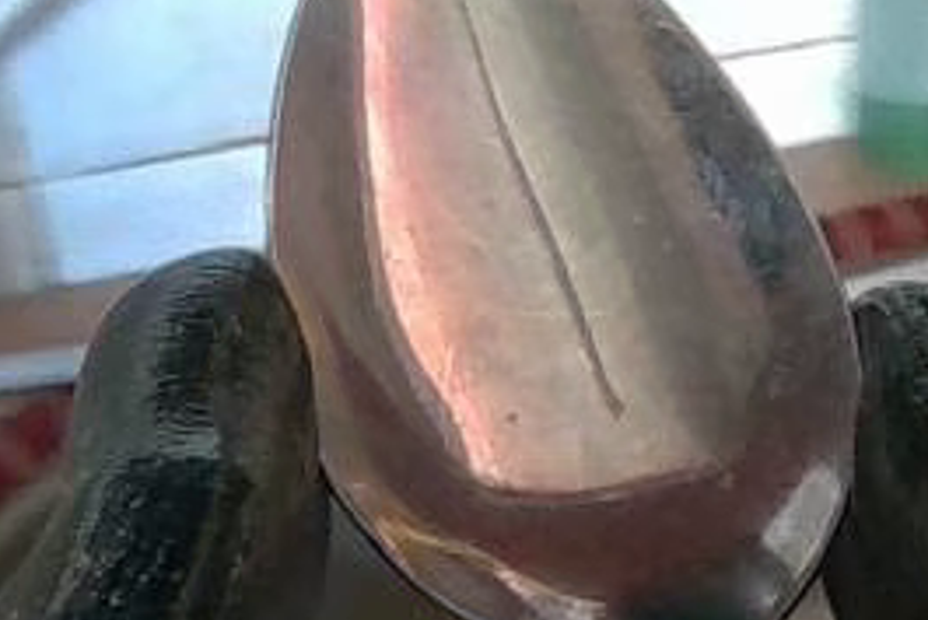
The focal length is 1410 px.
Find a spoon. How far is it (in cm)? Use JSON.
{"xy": [555, 264], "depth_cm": 11.3}
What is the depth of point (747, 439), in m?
0.10
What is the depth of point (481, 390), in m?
0.11
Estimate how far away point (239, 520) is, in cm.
7.2
